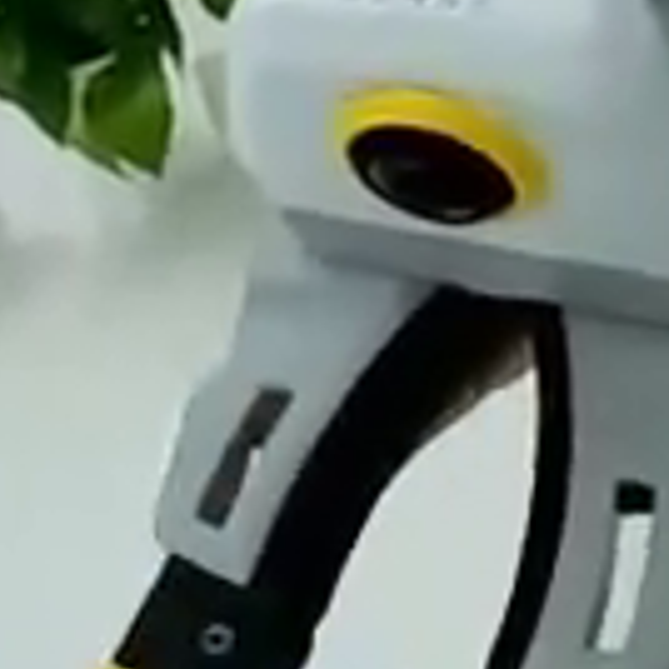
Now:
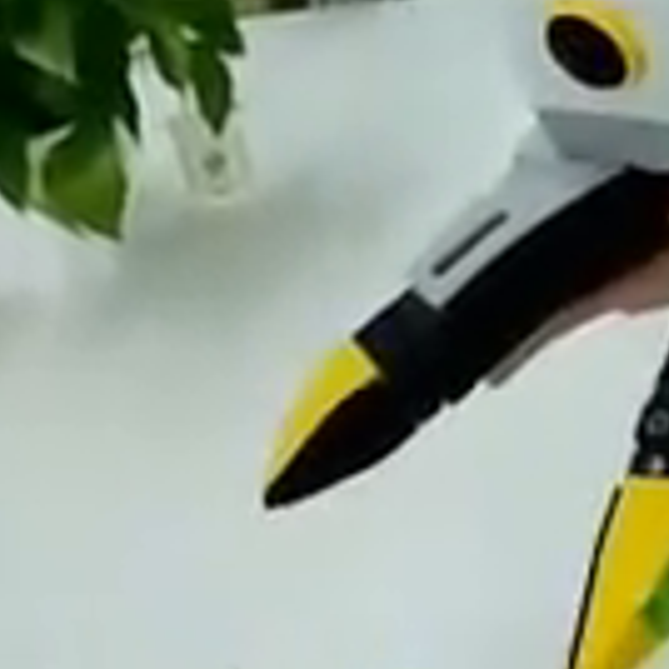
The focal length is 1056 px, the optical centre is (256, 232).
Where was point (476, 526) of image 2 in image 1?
hidden
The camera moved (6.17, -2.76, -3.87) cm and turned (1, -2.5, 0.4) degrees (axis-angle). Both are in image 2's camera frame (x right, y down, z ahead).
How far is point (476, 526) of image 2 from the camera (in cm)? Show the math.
Match in image 1: hidden, so can't triangulate
Estimated depth ≈ 43.0 cm
